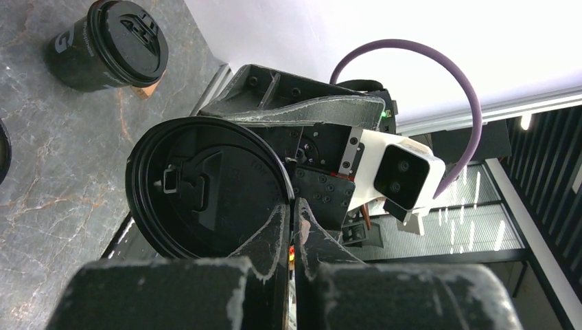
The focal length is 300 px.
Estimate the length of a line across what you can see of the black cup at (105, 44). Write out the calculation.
True size ≈ 12.6 cm
Edge pixels: (46, 49), (165, 40)
Apparent size = √((165 − 46)² + (49 − 40)²) = 119 px
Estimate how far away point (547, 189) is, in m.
3.334
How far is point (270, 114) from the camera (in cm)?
16.2
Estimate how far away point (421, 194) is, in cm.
21.9
